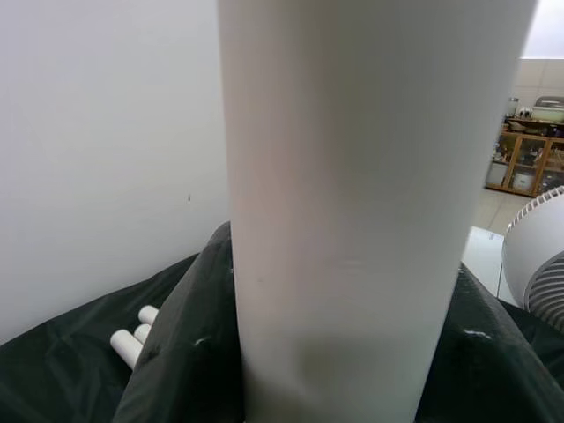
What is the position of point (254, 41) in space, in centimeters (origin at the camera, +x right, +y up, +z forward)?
(-0.5, 2.5, 5.3)

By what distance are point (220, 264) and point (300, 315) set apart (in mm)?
22

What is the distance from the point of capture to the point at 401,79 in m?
0.050

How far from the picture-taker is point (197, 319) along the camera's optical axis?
58 millimetres

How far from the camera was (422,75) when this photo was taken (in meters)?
0.050

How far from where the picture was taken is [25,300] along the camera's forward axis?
51.0cm

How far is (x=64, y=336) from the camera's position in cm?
53.5

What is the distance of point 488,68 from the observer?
2.04 inches

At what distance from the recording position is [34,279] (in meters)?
0.519

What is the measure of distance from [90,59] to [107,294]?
38.3 cm

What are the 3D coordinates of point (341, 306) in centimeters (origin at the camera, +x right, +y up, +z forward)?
(0.8, -1.5, 5.4)

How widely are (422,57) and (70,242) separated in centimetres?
62.8

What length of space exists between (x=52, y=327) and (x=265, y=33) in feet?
2.085

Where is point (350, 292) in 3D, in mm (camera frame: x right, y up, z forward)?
(10, -12, 55)

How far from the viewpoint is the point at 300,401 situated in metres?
0.059

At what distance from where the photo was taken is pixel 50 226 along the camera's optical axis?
0.529 m

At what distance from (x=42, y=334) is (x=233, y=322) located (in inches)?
23.85
